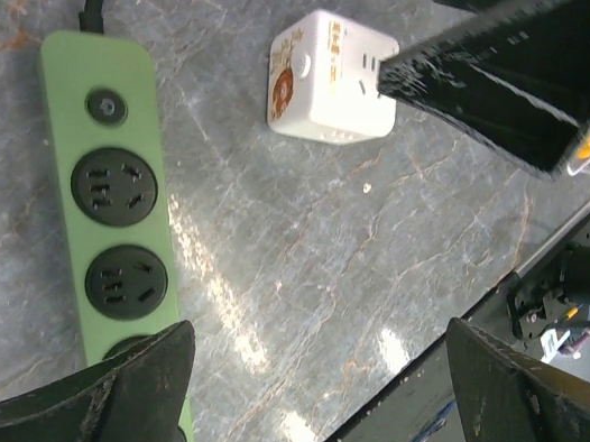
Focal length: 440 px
If the strip at pixel (117,224) were slid straight toward the plug at pixel (329,79), would it move left or right across the image?
=> right
If the photo is revealed on screen with a downward wipe, which of the plug at pixel (329,79) or the strip at pixel (117,224) shows up first?
=> the plug
If you convert top-origin pixel y to y-up coordinates using y' = height - y, which has the larger y', the strip at pixel (117,224) or the plug at pixel (329,79)?
=> the plug
If you stood opposite the camera facing the lens, which side is the strip at pixel (117,224) on, right or left?
=> right
